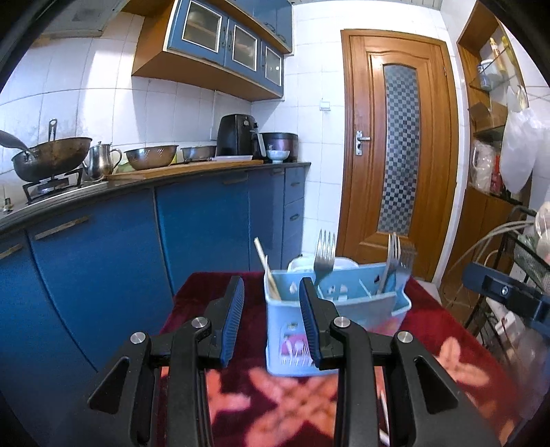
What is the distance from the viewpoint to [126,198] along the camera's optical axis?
0.439m

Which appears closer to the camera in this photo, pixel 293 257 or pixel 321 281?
pixel 321 281

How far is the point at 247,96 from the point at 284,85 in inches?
12.64

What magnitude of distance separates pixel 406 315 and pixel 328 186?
1324 mm

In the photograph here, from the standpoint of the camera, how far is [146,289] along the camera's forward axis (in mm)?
530

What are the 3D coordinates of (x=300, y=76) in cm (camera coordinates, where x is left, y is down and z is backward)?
(-20.4, -121.2, -135.4)

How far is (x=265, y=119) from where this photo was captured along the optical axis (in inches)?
63.17

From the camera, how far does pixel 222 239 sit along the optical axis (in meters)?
0.833

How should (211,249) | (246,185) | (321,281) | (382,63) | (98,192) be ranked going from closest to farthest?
(321,281), (98,192), (211,249), (246,185), (382,63)

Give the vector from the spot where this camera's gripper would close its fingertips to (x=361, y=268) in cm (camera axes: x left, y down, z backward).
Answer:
(-11.6, 1.7, -13.2)

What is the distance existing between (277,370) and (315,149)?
1.532 m

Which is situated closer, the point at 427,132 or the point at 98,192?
the point at 98,192

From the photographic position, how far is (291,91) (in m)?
1.430

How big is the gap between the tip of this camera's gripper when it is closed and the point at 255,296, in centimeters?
31.4

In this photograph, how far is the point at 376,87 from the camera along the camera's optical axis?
44.79 inches

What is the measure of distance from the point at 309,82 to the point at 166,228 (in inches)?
59.11

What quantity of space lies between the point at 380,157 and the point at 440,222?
66.4 cm

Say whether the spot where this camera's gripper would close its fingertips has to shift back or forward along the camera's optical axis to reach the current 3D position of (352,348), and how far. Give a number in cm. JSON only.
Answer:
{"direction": "back", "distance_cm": 6.7}

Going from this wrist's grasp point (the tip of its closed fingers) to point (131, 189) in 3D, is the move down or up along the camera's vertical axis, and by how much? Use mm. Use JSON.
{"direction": "up", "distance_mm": 135}

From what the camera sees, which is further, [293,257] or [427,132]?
[293,257]

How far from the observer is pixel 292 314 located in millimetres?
202

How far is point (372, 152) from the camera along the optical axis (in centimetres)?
132.1

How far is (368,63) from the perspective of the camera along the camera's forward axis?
3.566 feet

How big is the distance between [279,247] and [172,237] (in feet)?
2.819

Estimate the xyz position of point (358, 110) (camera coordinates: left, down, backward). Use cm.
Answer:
(-60.0, -85.8, -126.3)

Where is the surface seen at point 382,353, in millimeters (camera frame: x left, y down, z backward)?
(-41, 47, -63)

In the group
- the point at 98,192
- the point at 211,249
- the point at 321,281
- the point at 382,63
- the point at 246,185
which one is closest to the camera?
the point at 321,281
